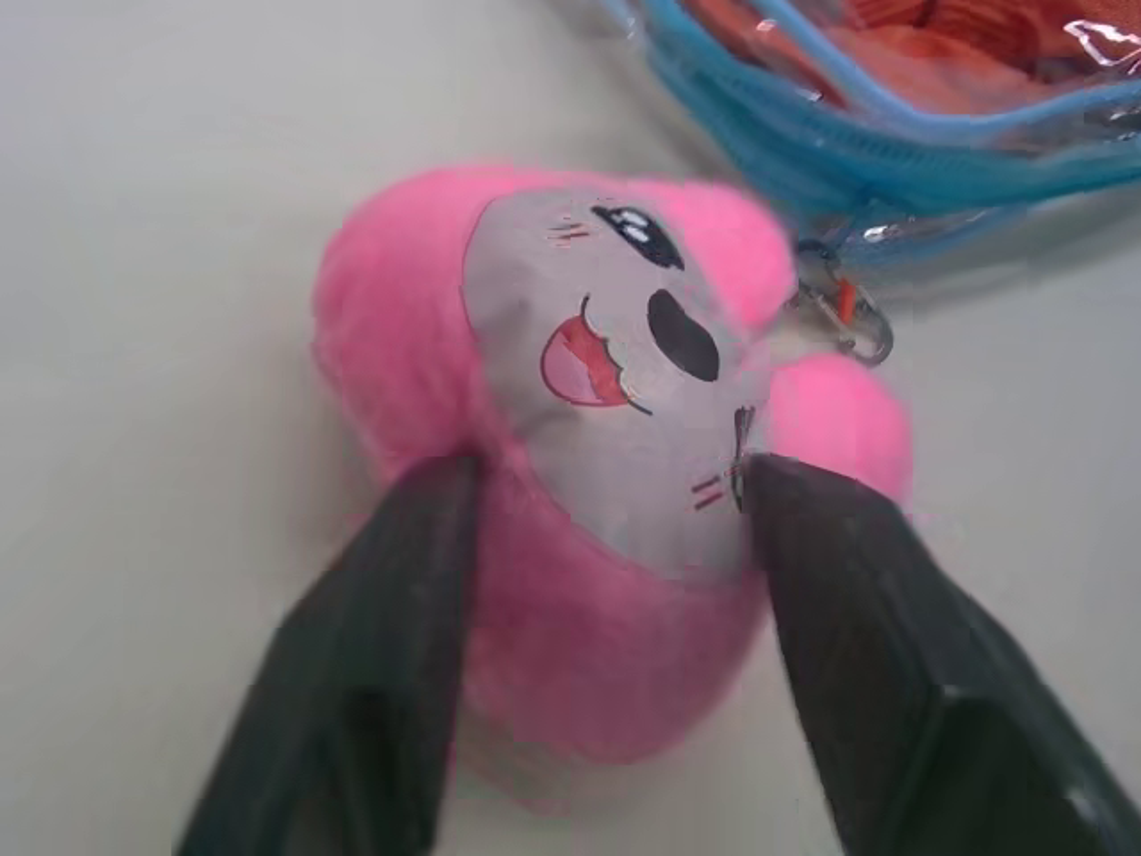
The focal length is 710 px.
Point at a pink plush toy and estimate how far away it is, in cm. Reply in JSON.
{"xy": [557, 321], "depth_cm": 9.3}
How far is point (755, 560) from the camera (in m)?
0.095
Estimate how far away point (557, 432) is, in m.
0.088
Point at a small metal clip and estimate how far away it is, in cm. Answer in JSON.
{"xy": [849, 311], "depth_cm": 15.8}
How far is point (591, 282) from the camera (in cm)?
9.9
